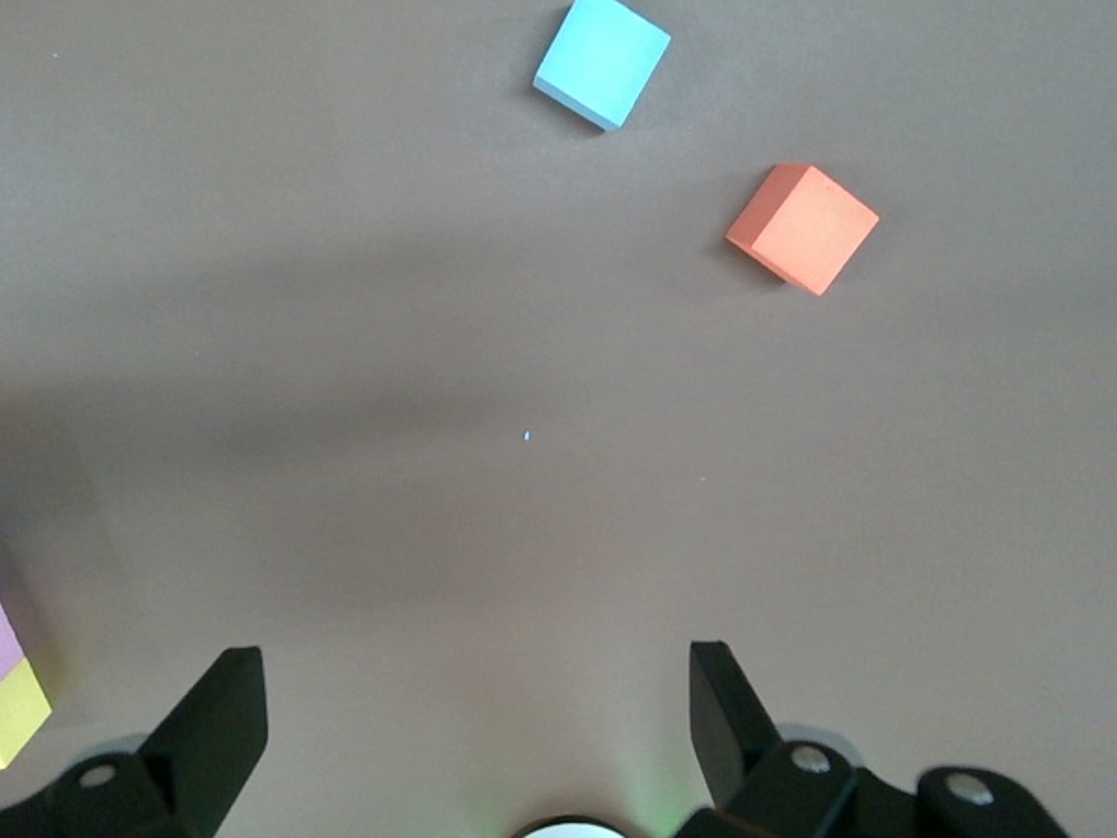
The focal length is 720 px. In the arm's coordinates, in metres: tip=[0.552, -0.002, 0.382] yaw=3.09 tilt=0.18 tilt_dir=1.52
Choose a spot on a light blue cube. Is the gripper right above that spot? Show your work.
Light blue cube: at (605, 51)
Going straight down, the gripper lands at: (504, 321)
Gap right in the picture: about 0.063 m
Gap up in the picture: about 0.174 m
Picture right, in the arm's axes = (cos(yaw), sin(yaw)) = (cos(3.09), sin(3.09)) = (-0.999, 0.052)
Picture up, in the arm's axes = (-sin(yaw), cos(yaw)) = (-0.052, -0.999)
Move = gap right * picture right + gap up * picture up = 0.063 * (-0.999, 0.052) + 0.174 * (-0.052, -0.999) = (-0.072, -0.171) m
Target = tip + move = (0.552, -0.002) + (-0.072, -0.171) = (0.480, -0.173) m
Length of the move = sqrt((-0.072)^2 + (-0.171)^2) = 0.186 m
Lined up (within 0.02 m)? 0.186 >= 0.02, so no
